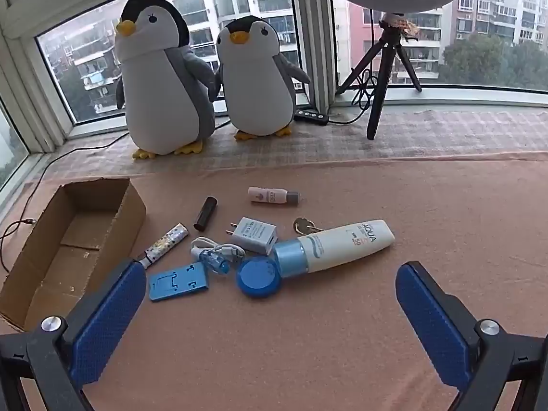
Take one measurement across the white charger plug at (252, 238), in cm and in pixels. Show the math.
Actual size ≈ 3.9 cm
Opposite edges: (249, 251), (258, 220)
Size in the image = sqrt((258 - 249)^2 + (251 - 220)^2) = 32 px
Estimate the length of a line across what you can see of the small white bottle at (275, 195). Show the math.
Actual size ≈ 7.1 cm
Opposite edges: (247, 194), (298, 197)
Size in the image = sqrt((298 - 247)^2 + (197 - 194)^2) = 51 px
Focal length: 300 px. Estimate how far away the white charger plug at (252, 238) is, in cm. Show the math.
Depth = focal length * actual size / size in the image = 300 * 3.9 / 32 = 36.6 cm
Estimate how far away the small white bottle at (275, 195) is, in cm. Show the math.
Depth = focal length * actual size / size in the image = 300 * 7.1 / 51 = 41.8 cm
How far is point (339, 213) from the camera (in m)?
0.383
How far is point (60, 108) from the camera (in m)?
0.650
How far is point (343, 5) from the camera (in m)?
0.478
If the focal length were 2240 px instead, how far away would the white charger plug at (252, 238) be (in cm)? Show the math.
Depth = focal length * actual size / size in the image = 2240 * 3.9 / 32 = 273.0 cm
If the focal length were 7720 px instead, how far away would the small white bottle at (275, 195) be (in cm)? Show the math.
Depth = focal length * actual size / size in the image = 7720 * 7.1 / 51 = 1074.7 cm
